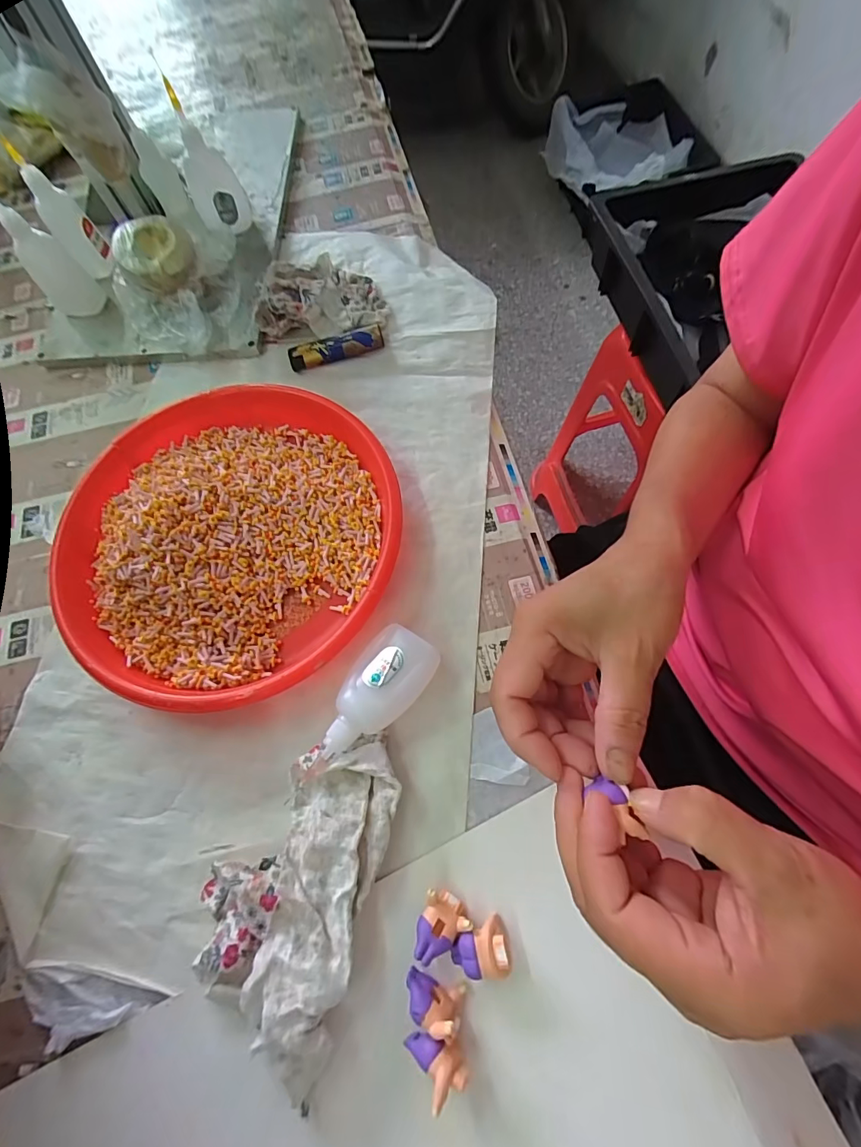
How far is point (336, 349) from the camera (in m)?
0.384
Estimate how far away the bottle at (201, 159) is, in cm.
40.3
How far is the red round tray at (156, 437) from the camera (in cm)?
31.9
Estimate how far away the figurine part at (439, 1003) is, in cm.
22.5
